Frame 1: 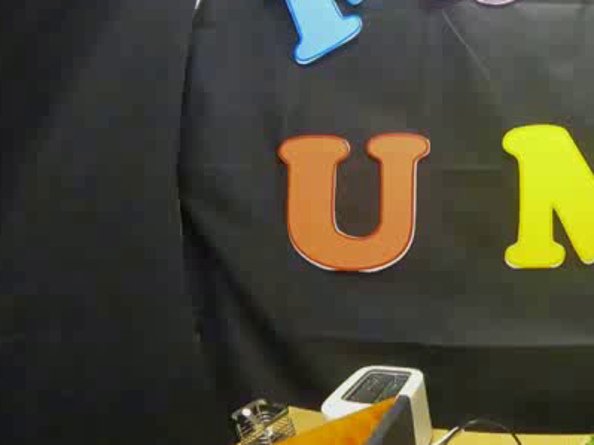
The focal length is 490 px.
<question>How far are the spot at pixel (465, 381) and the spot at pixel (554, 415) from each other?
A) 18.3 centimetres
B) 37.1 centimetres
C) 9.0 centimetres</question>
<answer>A</answer>
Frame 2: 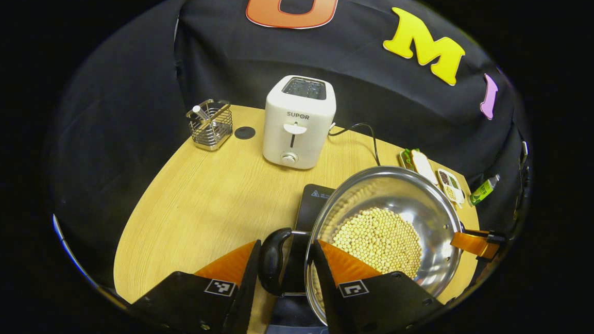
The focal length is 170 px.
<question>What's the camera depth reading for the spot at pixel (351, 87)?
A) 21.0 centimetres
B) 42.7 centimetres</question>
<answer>B</answer>
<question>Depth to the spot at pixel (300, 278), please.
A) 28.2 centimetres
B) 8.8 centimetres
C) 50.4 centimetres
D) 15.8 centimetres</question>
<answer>D</answer>
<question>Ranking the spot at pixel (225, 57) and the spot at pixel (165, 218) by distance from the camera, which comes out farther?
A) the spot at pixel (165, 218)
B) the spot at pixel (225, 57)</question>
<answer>B</answer>
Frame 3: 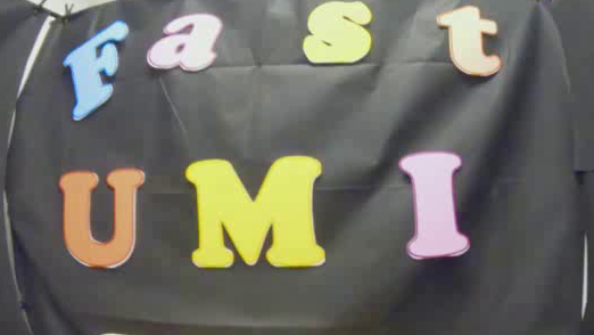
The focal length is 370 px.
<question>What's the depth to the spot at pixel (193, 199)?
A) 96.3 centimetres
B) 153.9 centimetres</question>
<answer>A</answer>
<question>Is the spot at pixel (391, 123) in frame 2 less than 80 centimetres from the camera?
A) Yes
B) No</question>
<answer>A</answer>
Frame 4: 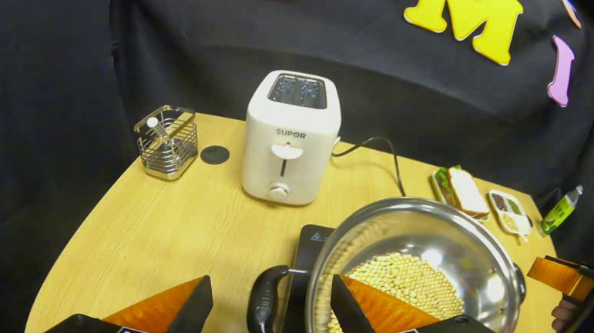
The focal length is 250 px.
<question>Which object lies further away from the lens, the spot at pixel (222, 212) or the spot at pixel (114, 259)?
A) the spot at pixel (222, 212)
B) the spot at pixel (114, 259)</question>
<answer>A</answer>
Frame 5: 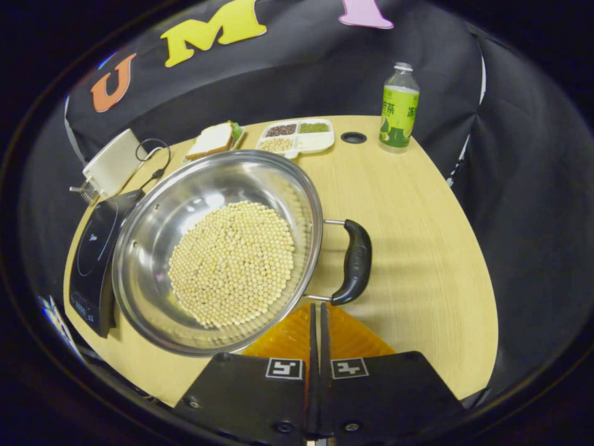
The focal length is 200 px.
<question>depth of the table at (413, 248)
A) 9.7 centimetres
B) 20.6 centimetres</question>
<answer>B</answer>
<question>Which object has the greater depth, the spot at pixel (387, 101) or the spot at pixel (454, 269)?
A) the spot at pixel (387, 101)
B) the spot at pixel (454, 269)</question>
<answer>A</answer>
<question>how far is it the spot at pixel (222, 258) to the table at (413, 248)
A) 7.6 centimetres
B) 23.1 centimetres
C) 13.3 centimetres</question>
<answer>B</answer>
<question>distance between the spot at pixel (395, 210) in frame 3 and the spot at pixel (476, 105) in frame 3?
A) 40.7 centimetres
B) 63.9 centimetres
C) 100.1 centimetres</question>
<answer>A</answer>
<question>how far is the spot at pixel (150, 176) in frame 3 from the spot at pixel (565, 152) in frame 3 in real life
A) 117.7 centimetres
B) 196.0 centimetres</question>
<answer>A</answer>
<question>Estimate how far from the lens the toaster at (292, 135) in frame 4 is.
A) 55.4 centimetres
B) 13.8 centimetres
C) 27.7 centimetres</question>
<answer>C</answer>
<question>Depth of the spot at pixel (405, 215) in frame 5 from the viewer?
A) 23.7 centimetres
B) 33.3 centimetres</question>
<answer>A</answer>
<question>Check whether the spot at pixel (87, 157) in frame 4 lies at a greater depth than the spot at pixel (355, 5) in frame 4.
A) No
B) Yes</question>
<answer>B</answer>
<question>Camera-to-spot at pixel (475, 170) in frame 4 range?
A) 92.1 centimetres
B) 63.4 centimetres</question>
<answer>B</answer>
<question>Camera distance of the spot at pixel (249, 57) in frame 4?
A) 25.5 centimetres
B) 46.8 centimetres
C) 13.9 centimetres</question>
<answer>B</answer>
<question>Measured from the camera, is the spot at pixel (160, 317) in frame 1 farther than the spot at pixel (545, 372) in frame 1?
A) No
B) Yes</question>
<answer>B</answer>
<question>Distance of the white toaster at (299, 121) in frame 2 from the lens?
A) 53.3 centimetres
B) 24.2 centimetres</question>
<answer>B</answer>
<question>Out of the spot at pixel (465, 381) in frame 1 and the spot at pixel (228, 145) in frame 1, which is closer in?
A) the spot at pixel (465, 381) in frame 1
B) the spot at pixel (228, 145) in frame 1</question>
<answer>A</answer>
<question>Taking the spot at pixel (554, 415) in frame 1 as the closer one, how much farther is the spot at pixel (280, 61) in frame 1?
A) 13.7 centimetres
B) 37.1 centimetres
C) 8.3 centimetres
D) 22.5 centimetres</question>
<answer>D</answer>
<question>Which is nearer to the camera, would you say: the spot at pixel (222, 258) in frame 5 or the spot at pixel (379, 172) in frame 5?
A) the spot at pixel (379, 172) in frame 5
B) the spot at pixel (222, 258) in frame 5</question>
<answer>B</answer>
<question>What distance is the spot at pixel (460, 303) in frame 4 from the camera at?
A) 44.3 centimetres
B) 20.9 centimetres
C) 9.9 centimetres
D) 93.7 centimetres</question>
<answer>B</answer>
